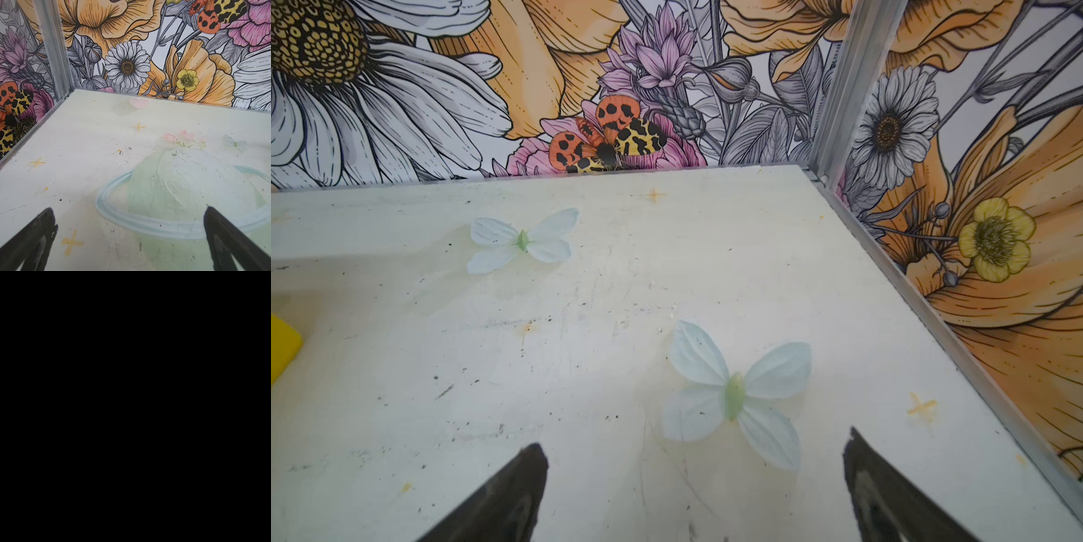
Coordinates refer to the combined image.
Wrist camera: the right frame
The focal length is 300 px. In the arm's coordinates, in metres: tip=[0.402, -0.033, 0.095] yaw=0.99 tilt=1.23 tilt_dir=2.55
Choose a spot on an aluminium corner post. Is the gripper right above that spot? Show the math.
Aluminium corner post: at (833, 94)
Where the gripper would land: (689, 512)
Error right in the image ≈ 0.186 m
Error up in the image ≈ 0.409 m
Image right, in the arm's axes = (cos(yaw), sin(yaw)) = (cos(0.99), sin(0.99)) = (0.549, 0.836)
Image up, in the arm's axes = (-sin(yaw), cos(yaw)) = (-0.836, 0.549)
Move = error right × image right + error up × image up = 0.186 × (0.549, 0.836) + 0.409 × (-0.836, 0.549) = (-0.240, 0.380) m
Goal = tip + move = (0.402, -0.033) + (-0.240, 0.380) = (0.162, 0.347) m
Length of the move = √((-0.240)² + 0.380²) = 0.449 m
Lined up (within 0.02 m)? 0.449 ≥ 0.02, so no
